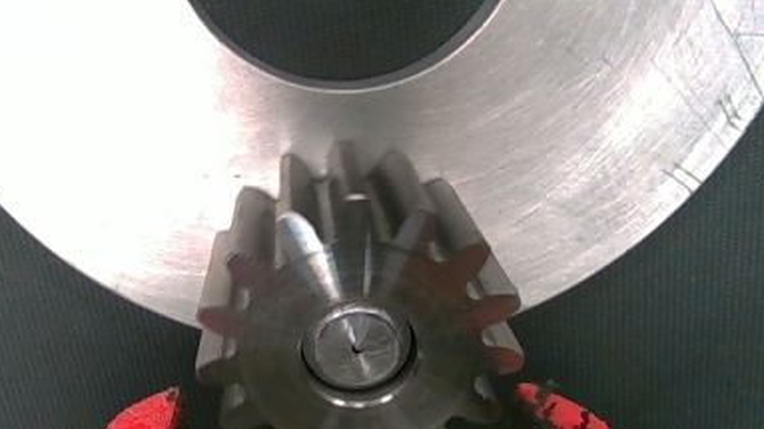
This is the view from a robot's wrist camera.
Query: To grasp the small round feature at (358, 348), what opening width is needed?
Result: The small round feature at (358, 348): about 1.3 cm.
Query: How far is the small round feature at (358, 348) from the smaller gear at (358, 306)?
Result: Close to 0.5 cm.
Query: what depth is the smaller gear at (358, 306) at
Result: It's 9.2 cm away.
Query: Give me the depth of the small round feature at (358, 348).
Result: Somewhere near 9.3 cm.
